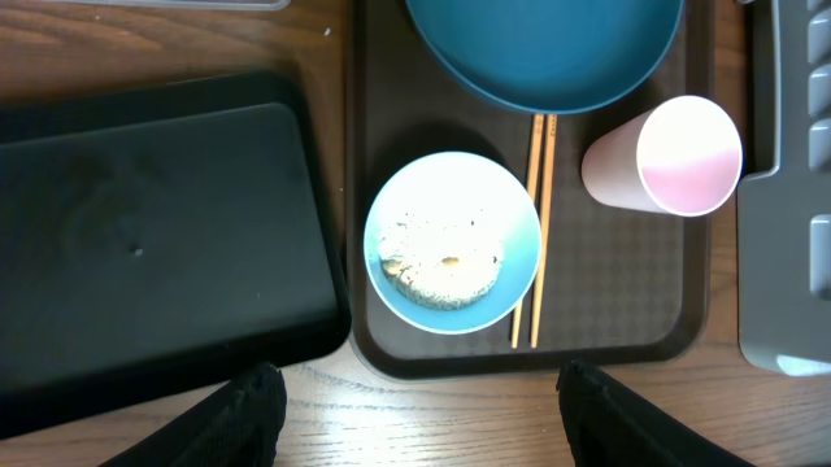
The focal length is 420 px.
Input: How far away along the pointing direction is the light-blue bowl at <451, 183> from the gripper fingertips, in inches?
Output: 8.4 in.
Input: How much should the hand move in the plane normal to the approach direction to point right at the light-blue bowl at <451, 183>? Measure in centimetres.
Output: Right: 2.3 cm / down: 2.7 cm.
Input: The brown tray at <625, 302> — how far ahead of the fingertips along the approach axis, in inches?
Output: 8.8 in.
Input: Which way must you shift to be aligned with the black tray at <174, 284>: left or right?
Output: Left.
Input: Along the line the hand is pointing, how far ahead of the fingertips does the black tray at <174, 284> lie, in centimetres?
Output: 17.7 cm.
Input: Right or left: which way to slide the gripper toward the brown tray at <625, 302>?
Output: Right.
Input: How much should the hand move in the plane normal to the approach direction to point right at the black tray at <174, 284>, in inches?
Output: Left: 6.7 in / down: 3.5 in.
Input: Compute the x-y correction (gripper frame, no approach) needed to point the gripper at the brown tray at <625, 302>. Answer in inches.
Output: Right: 6.9 in / down: 5.4 in.
